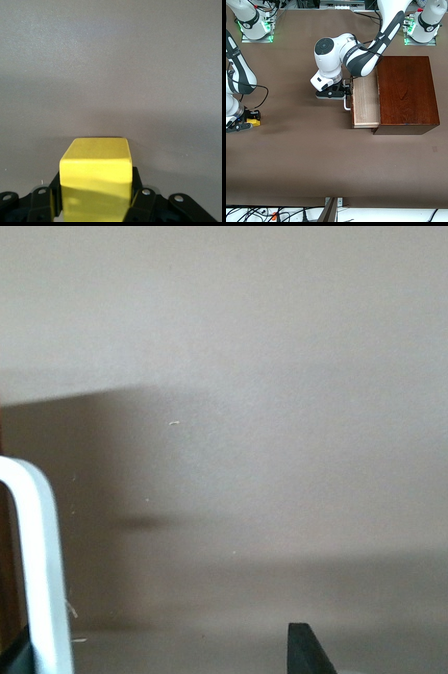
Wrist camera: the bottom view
Prompt: how much up/down does the arm need to go, in the tool frame, to face the white handle located at (35, 569) straight on
A. down 3.6 cm
B. up 3.6 cm
Response: B

Prompt: How far do the fingertips need to slide left or right to match up with the white handle located at (35, 569)?
A. left 4.1 cm
B. right 4.1 cm
Response: A

